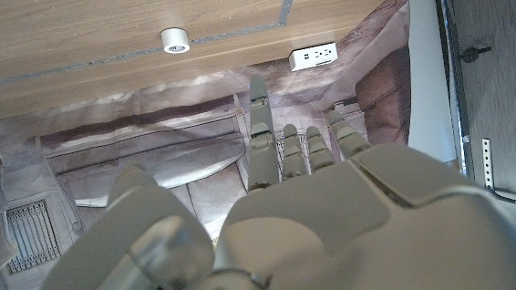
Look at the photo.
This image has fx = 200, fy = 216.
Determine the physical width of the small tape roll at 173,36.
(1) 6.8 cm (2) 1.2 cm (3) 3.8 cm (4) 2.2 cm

(3)

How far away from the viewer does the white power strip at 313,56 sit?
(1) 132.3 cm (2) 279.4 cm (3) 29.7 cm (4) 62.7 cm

(4)

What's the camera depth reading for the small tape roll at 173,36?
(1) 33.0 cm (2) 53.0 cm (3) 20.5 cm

(1)

